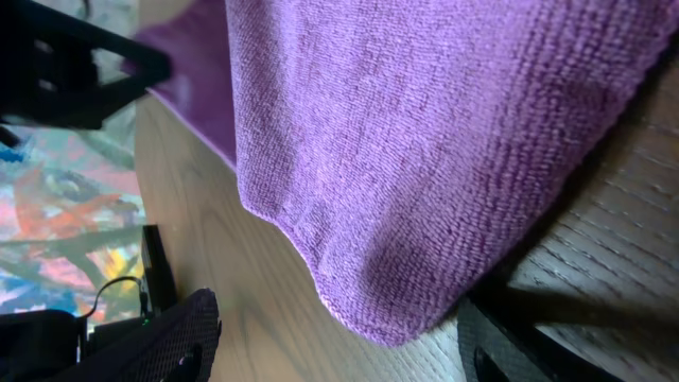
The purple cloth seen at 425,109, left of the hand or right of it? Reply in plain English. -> The purple cloth seen at 425,109 lies to the gripper's right.
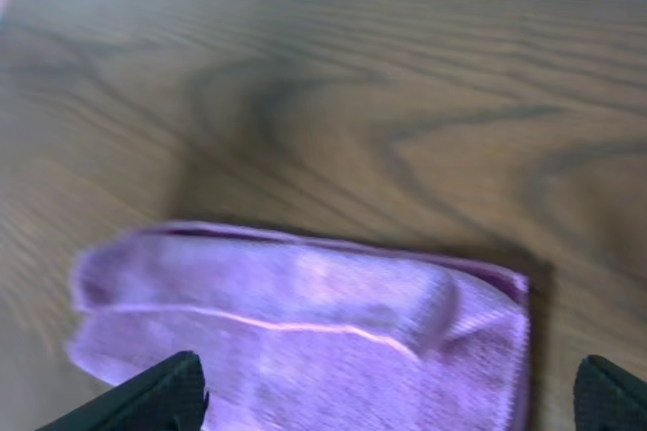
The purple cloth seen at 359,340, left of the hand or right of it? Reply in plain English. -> The purple cloth seen at 359,340 lies to the gripper's left.
